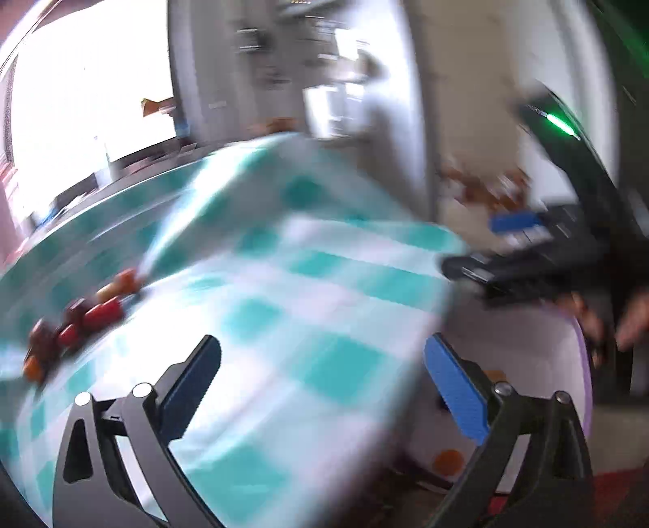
depth at point 144,101: 592 millimeters
farther from lens, point 324,362 or point 463,229: point 463,229
point 153,245 distance from viewpoint: 379 millimeters
